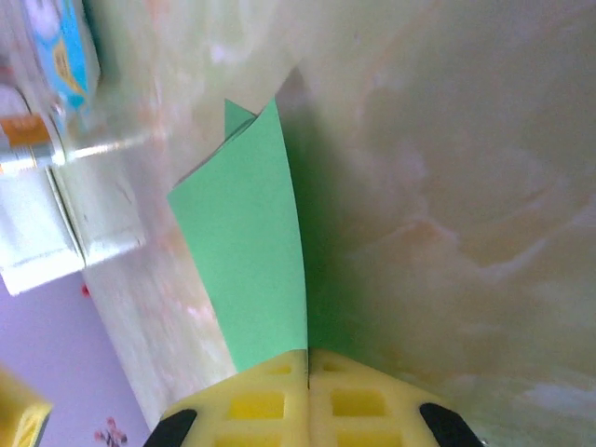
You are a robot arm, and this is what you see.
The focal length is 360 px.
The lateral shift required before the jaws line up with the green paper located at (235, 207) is twenty-four millimetres to the left.
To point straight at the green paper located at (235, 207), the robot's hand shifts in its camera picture up.
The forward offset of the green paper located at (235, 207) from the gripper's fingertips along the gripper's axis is forty-three millimetres.
